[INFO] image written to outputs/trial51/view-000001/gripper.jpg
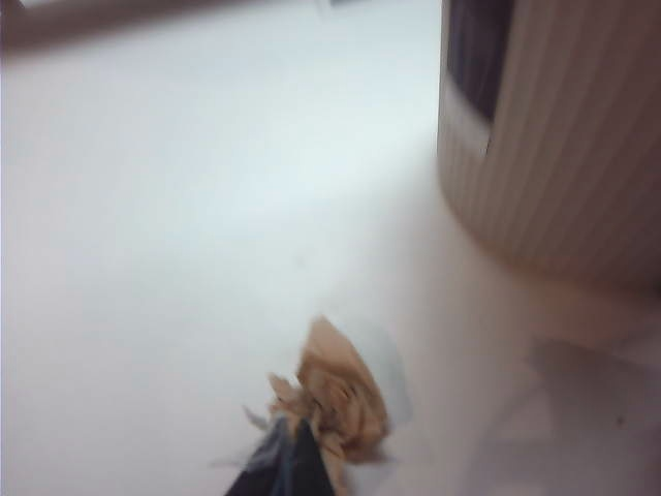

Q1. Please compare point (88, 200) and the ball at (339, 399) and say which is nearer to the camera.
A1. The ball at (339, 399)

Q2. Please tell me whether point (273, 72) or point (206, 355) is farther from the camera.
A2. Point (273, 72)

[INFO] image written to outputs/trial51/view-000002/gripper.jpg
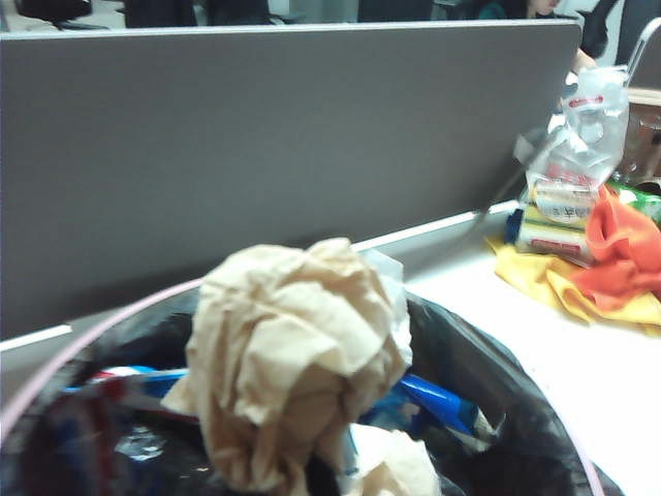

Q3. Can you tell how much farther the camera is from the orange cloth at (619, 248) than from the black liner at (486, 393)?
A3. 43.9 centimetres

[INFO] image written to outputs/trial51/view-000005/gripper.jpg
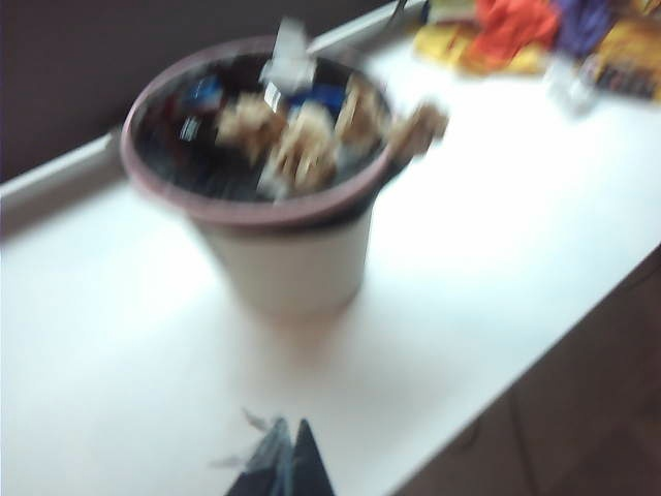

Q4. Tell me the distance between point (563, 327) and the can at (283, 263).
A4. 36.5 centimetres

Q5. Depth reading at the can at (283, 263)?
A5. 45.6 centimetres

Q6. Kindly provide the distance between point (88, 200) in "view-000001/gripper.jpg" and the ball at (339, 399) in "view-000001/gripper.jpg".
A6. 24.1 centimetres

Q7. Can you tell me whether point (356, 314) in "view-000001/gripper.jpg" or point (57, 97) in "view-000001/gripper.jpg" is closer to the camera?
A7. Point (356, 314) in "view-000001/gripper.jpg"

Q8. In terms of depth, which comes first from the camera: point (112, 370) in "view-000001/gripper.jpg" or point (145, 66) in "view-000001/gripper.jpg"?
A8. Point (112, 370) in "view-000001/gripper.jpg"

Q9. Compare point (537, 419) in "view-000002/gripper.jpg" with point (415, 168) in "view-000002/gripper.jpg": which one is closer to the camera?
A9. Point (537, 419) in "view-000002/gripper.jpg"

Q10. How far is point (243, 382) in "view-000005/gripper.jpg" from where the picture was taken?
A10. 55.6 centimetres

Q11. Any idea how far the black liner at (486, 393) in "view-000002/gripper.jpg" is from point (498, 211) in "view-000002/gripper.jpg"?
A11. 69.5 centimetres

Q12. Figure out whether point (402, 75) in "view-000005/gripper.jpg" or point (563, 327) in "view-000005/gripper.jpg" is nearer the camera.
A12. Point (563, 327) in "view-000005/gripper.jpg"

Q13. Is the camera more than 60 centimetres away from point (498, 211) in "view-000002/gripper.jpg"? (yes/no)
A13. Yes

